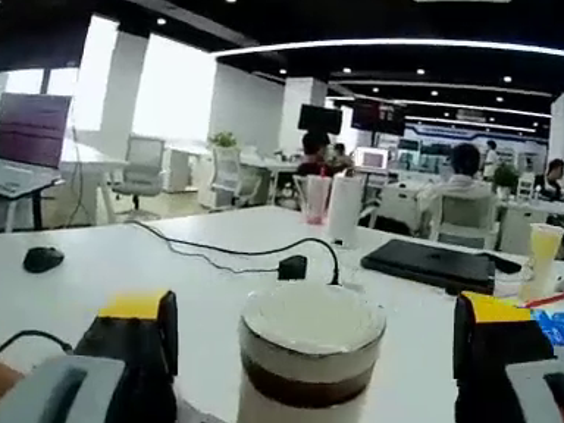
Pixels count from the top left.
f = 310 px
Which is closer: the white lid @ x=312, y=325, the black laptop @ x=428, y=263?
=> It's the white lid.
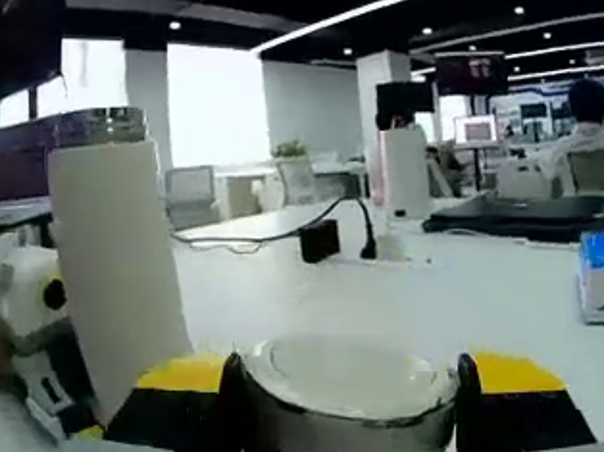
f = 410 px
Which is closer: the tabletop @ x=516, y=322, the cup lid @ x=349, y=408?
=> It's the cup lid.
